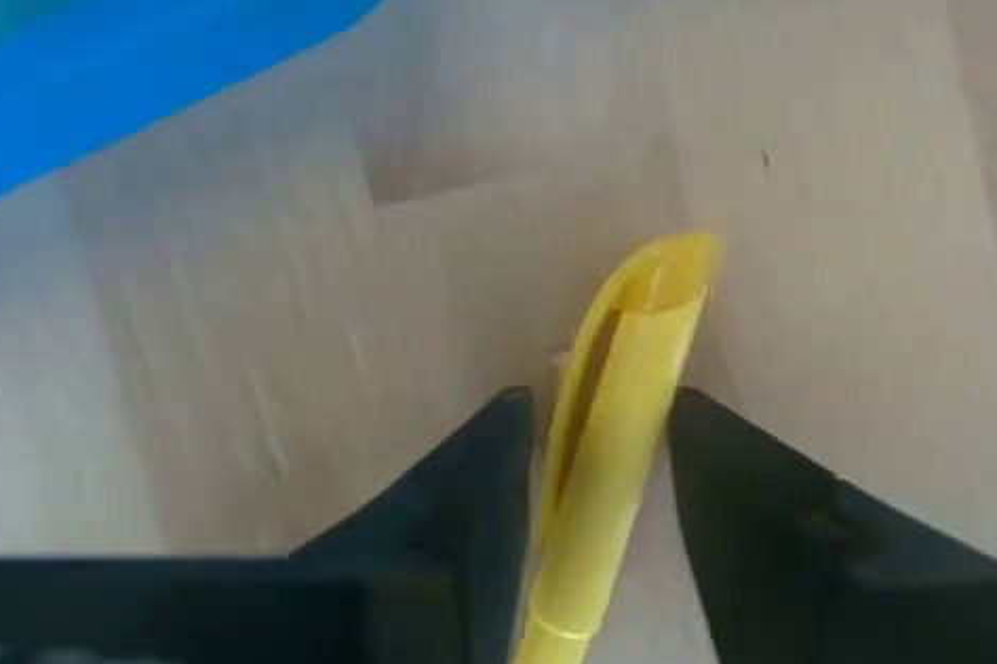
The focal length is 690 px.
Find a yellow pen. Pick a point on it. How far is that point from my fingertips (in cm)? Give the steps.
Where the fingertips would meet: at (609, 427), depth ~ 10.9 cm
Yellow pen: at (605, 405), depth ~ 10.1 cm
Forward = object depth - fingertip depth = 10.1 - 10.9 = -0.8 cm
Right of the fingertips ~ -0.1 cm
Down from the fingertips ~ -0.4 cm
Distance = sqrt(forward**2 + right**2 + down**2) = sqrt((-0.8)**2 + (-0.1)**2 + (-0.4)**2) = 0.9 cm
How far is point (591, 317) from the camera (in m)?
0.102
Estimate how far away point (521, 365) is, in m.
0.101
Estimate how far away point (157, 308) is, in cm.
9.7
